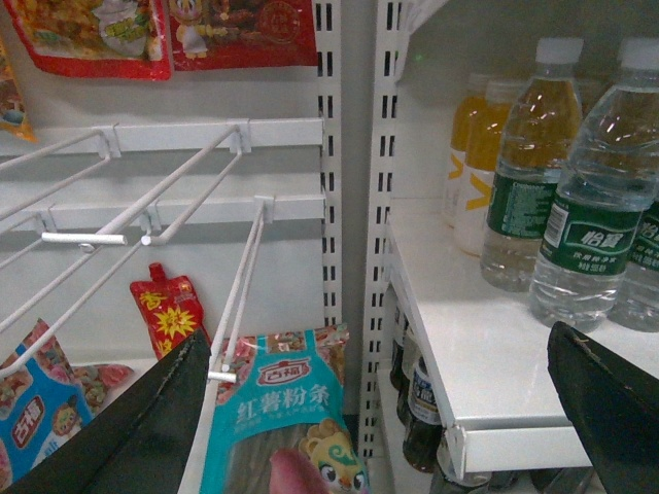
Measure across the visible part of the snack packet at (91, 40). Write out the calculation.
Real size ~ 13.8 cm
Endpoints: (22, 40), (165, 40)
Size in the image = 165 - 22 = 143 px
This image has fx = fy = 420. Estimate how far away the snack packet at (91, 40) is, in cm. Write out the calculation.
Distance from the camera = focal length * real size / size in the image = 420 * 13.8 / 143 = 40.5 cm
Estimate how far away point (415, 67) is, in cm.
49.1
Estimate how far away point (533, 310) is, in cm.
37.6
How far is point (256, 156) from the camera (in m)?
0.519
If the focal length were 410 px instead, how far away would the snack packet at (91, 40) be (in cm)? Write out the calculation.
Distance from the camera = focal length * real size / size in the image = 410 * 13.8 / 143 = 39.6 cm
